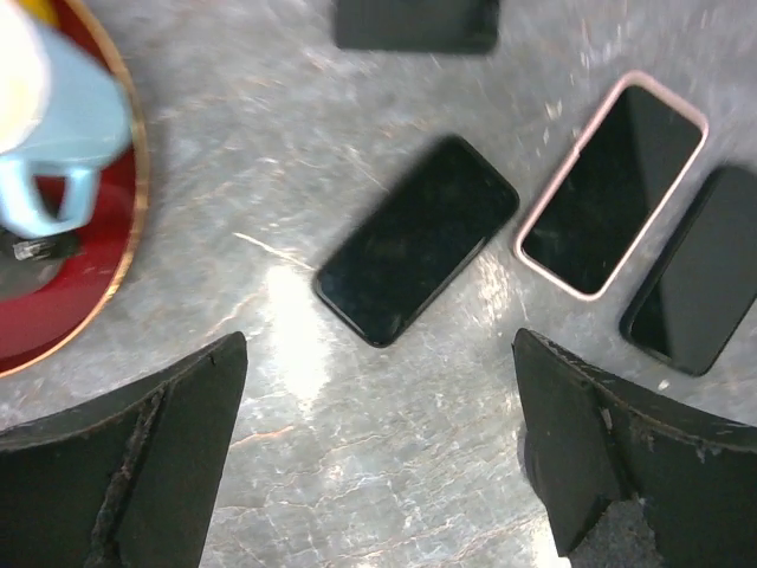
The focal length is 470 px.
Suppose a calibration error shifted a marker from the black phone at (427, 26) to the pink-cased phone at (634, 77). In which direction is the shift, left or right?

right

If I put my fingers on the right side of the pink-cased phone at (634, 77), from the camera's view, are they between the pink-cased phone at (634, 77) and the black phone at (427, 26)?

no

